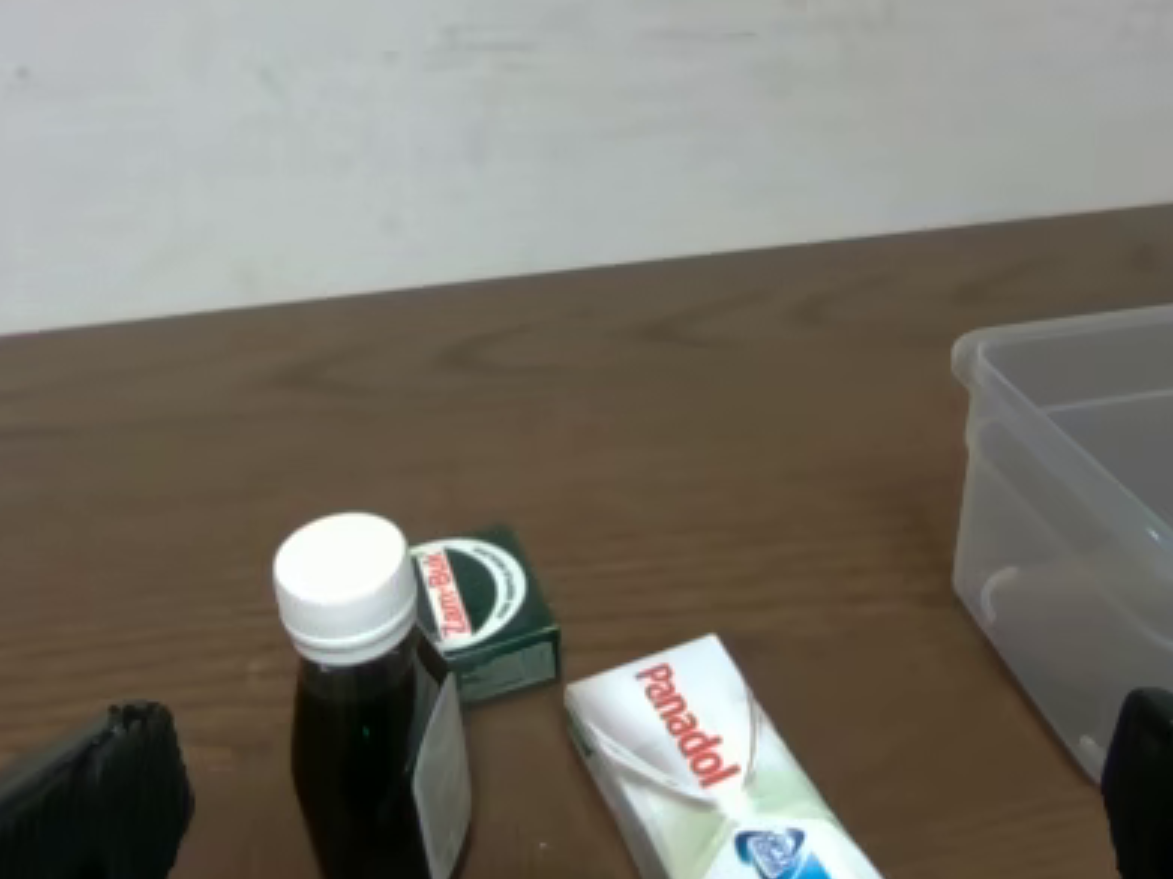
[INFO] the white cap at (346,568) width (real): 1 inch
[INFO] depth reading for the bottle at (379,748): 9 inches
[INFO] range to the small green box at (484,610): 13 inches
